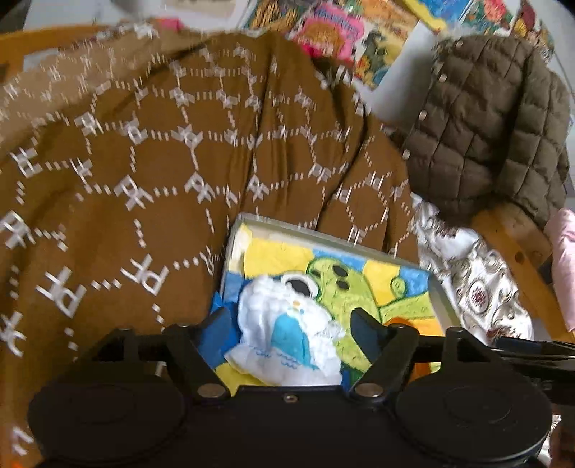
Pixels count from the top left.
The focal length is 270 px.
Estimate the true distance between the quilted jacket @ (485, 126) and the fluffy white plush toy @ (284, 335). 73.1 cm
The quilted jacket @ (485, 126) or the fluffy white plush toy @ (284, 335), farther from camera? the quilted jacket
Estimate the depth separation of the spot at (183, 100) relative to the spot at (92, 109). 6.5 cm
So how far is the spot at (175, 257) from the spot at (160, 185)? 7.3 cm
